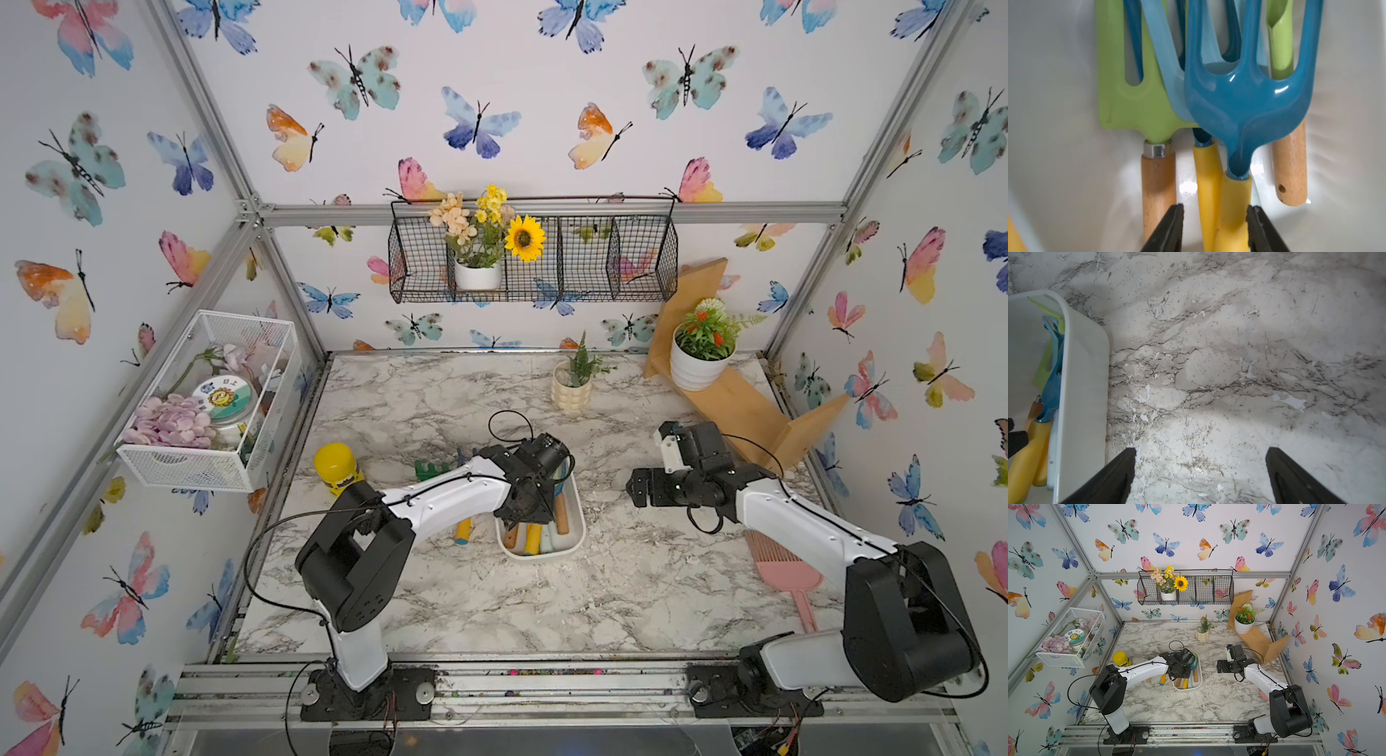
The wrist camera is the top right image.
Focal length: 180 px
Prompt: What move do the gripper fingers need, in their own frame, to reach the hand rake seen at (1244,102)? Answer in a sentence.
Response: Reaching the hand rake seen at (1244,102) means the fingers travel 1.5 cm to the right, 5.0 cm up and 2.0 cm forward.

